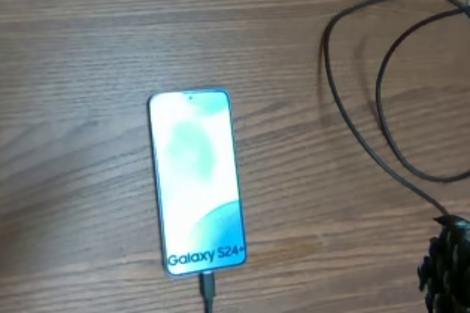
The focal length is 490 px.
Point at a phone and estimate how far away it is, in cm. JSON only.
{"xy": [190, 114], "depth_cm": 43.6}
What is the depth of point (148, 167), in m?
0.429
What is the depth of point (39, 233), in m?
0.399
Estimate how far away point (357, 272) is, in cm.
46.7
